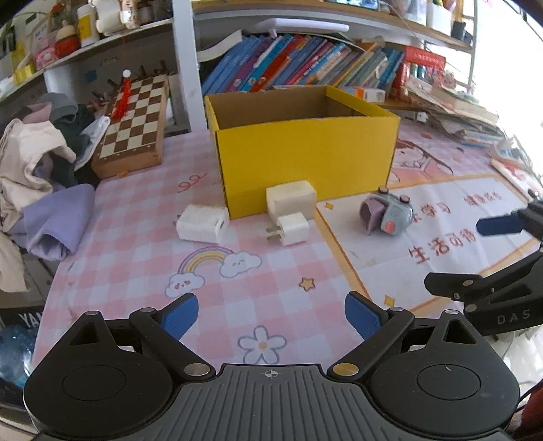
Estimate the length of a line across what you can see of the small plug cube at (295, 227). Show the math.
Real span ≈ 3.7 cm
Opposite edges: (275, 232), (308, 225)
Apparent span = √((308 − 275)² + (232 − 225)²) = 34 px
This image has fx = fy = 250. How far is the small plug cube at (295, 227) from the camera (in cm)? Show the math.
Distance from the camera = focal length × real span / apparent span = 250 × 3.7 / 34 = 27.2 cm
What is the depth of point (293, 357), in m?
0.189
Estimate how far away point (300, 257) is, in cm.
26.7
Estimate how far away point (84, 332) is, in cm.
7.0
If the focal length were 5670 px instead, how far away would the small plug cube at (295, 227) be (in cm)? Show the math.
Distance from the camera = focal length × real span / apparent span = 5670 × 3.7 / 34 = 617.0 cm
